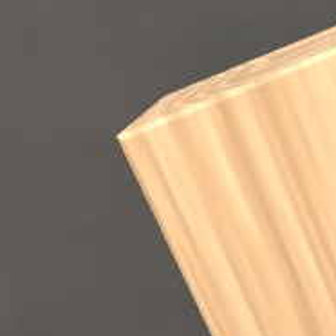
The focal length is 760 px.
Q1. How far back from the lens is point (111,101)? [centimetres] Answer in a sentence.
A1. Point (111,101) is at a depth of 10.9 centimetres.

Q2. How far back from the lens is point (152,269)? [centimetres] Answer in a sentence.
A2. Point (152,269) is at a depth of 11.4 centimetres.

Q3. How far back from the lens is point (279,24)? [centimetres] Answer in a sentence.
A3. Point (279,24) is at a depth of 10.2 centimetres.

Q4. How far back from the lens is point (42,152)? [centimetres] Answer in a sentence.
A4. Point (42,152) is at a depth of 11.2 centimetres.

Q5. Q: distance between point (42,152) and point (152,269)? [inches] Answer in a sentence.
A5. distance from point (42,152) to point (152,269) is roughly 0.9 inches

